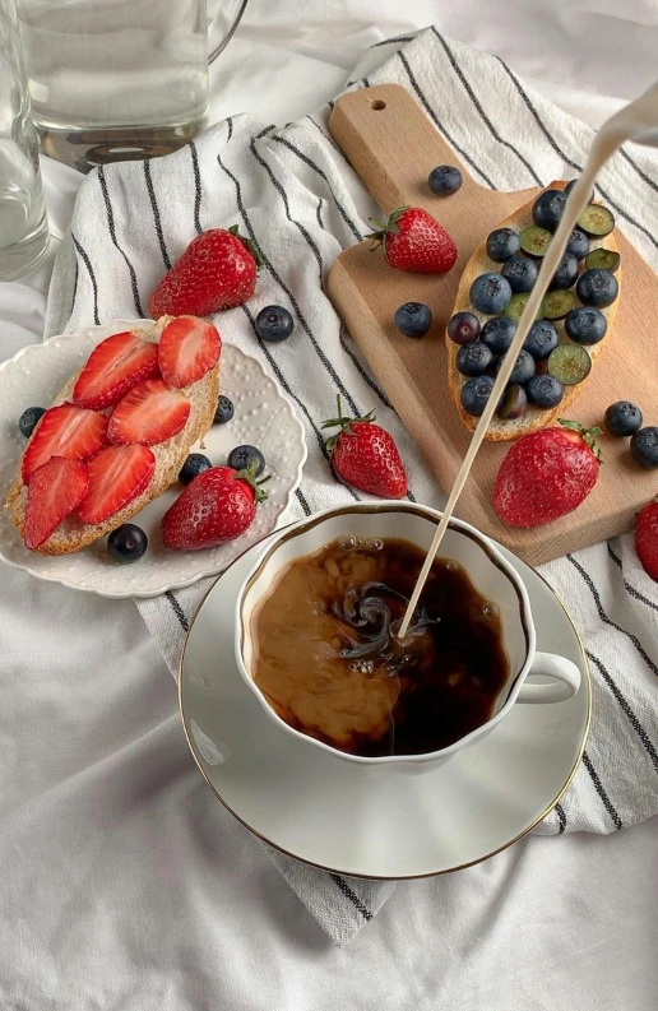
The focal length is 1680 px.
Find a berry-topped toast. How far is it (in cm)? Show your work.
Position in the image: (554, 325)
Edges: (487, 437), (592, 195)
Size in the image = √((592 - 487)² + (437 - 195)²) = 264 px
True size ≈ 11.2 cm
Distance from the camera = focal length × true size / size in the image = 1680 × 11.2 / 264 = 71.3 cm
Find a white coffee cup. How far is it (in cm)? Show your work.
Position in the image: (452, 547)
Edges: (258, 557), (579, 672)
Size in the image = √((579 - 258)² + (672 - 557)²) = 341 px
True size ≈ 11.6 cm
Distance from the camera = focal length × true size / size in the image = 1680 × 11.6 / 341 = 57.1 cm
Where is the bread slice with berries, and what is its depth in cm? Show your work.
Position in the image: (466, 306)
Edges: (494, 441), (565, 184)
Size in the image = √((565 - 494)² + (441 - 184)²) = 267 px
True size ≈ 11.2 cm
Distance from the camera = focal length × true size / size in the image = 1680 × 11.2 / 267 = 70.5 cm
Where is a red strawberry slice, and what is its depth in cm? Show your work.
Position in the image: (52, 497)
Edges: (26, 546), (73, 460)
Size in the image = √((73 - 26)² + (546 - 460)²) = 98 px
True size ≈ 3.8 cm
Distance from the camera = focal length × true size / size in the image = 1680 × 3.8 / 98 = 65.1 cm
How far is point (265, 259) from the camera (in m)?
0.765
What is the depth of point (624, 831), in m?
0.622
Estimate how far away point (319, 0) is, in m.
0.867
